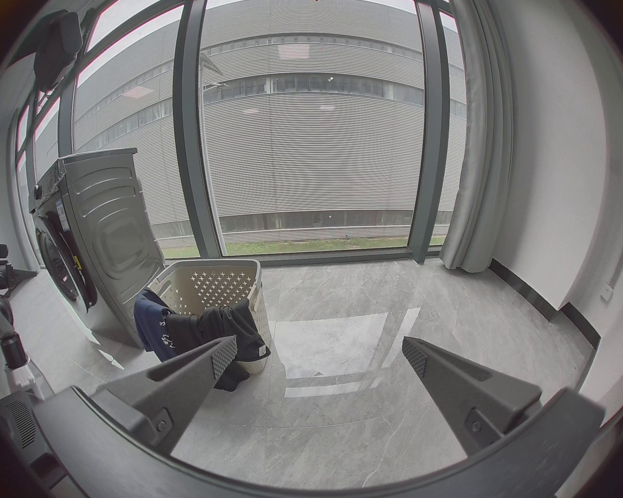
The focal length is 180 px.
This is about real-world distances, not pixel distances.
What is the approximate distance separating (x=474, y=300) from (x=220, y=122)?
1.826 metres

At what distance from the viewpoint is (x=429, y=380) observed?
69 millimetres

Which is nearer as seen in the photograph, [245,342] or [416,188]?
[245,342]

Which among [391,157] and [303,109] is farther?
[391,157]

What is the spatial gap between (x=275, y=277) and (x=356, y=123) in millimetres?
1063

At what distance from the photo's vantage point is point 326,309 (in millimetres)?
855

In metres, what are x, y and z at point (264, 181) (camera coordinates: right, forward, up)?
(-0.291, 1.046, 0.412)

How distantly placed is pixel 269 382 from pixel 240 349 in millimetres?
273

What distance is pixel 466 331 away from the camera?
63.5cm

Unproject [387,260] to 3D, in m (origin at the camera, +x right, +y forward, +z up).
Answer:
(0.562, 1.260, -0.082)

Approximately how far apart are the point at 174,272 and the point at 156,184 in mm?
839

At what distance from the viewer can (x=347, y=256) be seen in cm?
123.1

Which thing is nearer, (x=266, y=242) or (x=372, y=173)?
(x=372, y=173)

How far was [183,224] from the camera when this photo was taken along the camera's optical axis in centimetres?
109.6

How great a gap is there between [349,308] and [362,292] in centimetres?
14.9

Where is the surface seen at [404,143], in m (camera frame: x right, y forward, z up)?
(0.593, 0.973, 0.681)

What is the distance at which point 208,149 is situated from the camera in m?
0.922

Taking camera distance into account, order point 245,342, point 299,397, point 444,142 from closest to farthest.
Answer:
point 245,342
point 299,397
point 444,142

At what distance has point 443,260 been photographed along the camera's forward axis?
1.106m

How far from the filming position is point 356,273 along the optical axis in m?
1.123

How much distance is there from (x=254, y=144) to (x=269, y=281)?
827mm

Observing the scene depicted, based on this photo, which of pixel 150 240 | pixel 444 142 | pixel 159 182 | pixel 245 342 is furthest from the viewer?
pixel 159 182

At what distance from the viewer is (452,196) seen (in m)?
1.079
